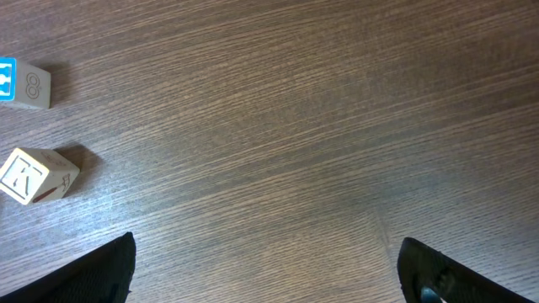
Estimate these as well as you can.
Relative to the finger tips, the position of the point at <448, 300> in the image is lower.
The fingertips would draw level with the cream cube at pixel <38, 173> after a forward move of 3.5 in.
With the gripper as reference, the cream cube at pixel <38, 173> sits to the left.
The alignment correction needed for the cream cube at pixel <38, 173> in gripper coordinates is 6.2 in left and 0.8 in down.
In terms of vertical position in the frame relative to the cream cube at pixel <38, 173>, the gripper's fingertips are further down.
